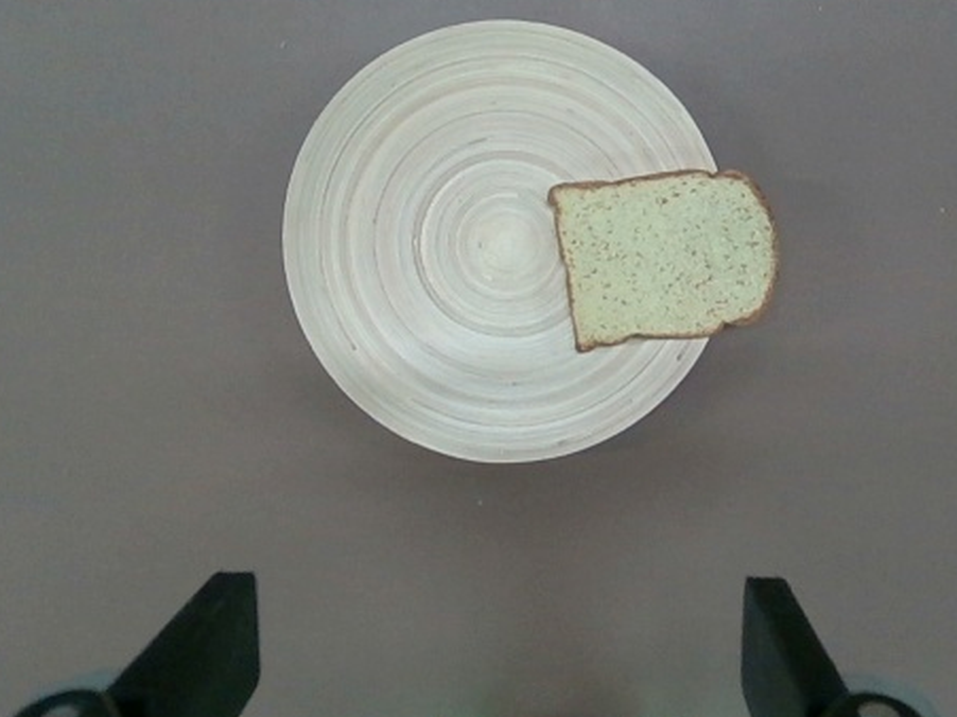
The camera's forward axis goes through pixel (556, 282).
Query: How many centimetres is the bread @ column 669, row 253 from the camera along each axis? The axes are x forward, y left, z up; give signed x, y, z.
Result: [53.7, -7.4, 1.9]
